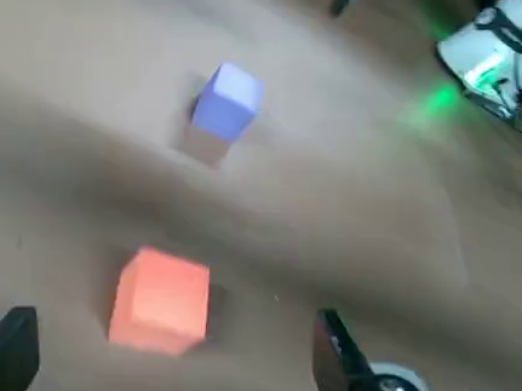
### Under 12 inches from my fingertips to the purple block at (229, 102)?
no

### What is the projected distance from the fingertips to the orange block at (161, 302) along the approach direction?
8.0 inches

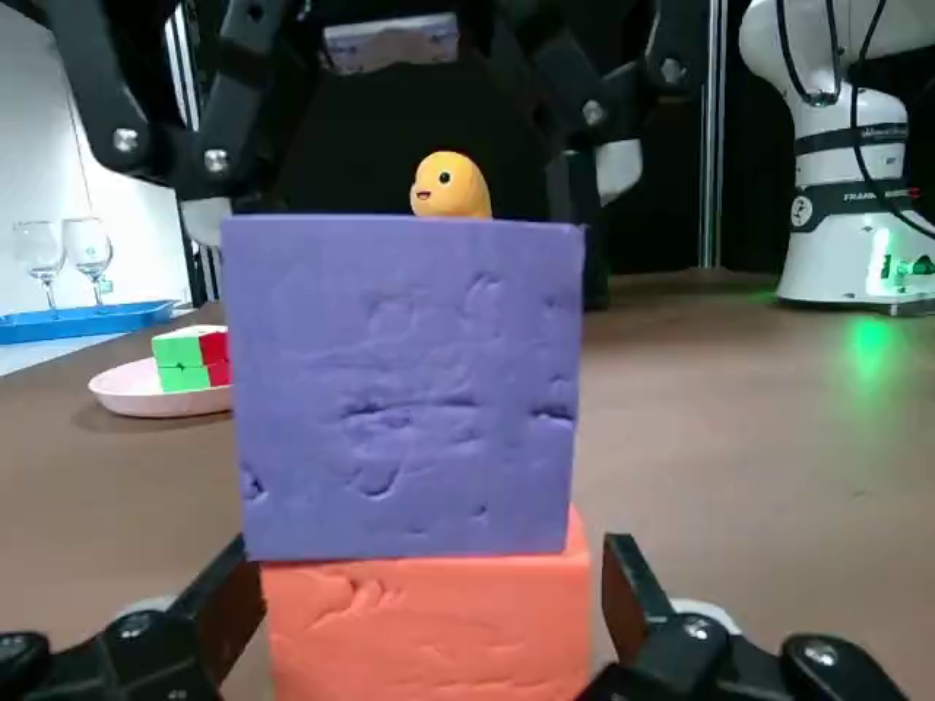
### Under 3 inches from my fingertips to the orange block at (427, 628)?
yes

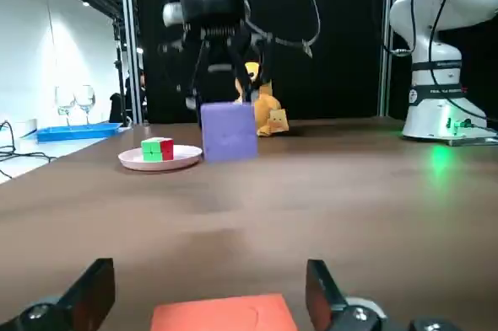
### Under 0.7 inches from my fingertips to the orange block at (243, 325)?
no

